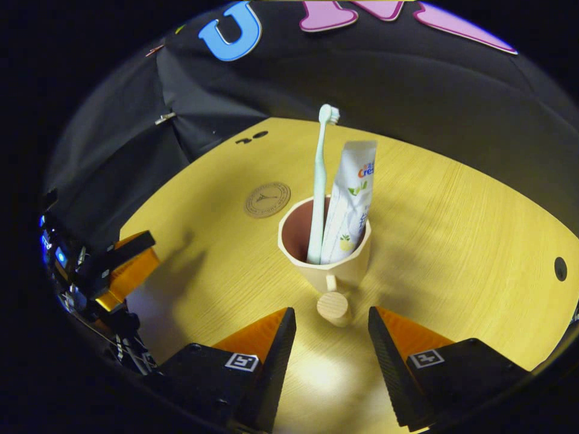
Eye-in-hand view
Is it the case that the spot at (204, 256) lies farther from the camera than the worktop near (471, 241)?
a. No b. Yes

b. Yes

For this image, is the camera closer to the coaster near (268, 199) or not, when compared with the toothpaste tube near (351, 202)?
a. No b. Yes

a. No

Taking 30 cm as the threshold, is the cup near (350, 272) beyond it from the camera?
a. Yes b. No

b. No

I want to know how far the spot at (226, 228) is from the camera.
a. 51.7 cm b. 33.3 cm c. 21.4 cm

b. 33.3 cm

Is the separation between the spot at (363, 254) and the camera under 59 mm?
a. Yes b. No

b. No

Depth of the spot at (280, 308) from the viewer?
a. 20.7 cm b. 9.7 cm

a. 20.7 cm

